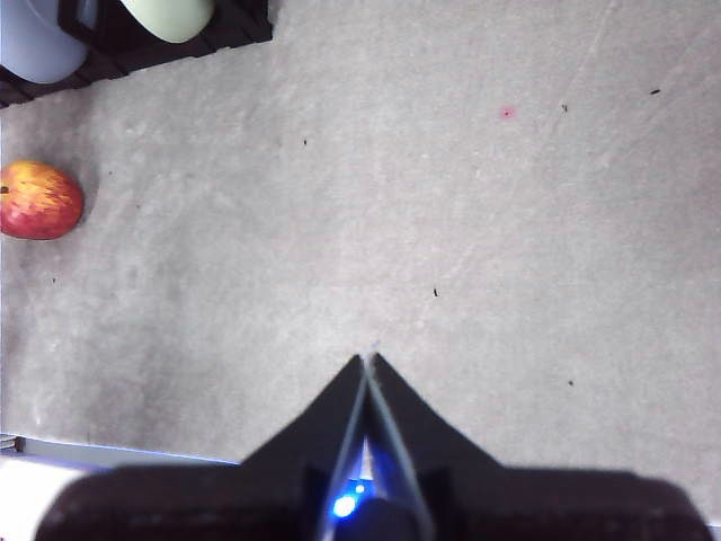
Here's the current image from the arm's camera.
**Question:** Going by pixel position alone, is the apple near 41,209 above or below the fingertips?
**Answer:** In the image, the apple near 41,209 is above the fingertips.

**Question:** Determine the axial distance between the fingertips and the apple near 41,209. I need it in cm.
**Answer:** Around 33.3 centimetres to go.

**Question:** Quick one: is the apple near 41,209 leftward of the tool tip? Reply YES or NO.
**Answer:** YES.

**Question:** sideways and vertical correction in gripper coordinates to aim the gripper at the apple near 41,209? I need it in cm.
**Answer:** Move 29.4 centimetres left and 4.3 centimetres down.

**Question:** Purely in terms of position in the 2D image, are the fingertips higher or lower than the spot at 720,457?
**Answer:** In the 2D image, the fingertips appear higher than the spot at 720,457.

